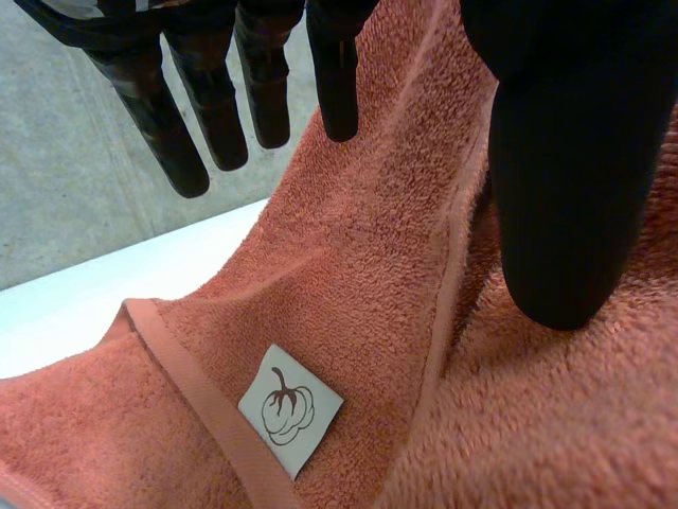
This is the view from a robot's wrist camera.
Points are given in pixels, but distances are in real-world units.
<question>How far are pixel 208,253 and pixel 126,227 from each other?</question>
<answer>about 7.6 in</answer>
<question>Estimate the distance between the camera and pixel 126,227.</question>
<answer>about 22.4 in</answer>
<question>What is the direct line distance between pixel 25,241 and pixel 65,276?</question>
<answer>about 2.6 in</answer>
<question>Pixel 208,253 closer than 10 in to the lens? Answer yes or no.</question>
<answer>no</answer>
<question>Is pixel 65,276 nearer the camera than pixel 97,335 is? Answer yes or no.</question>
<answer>no</answer>
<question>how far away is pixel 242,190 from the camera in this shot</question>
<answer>about 25.9 in</answer>
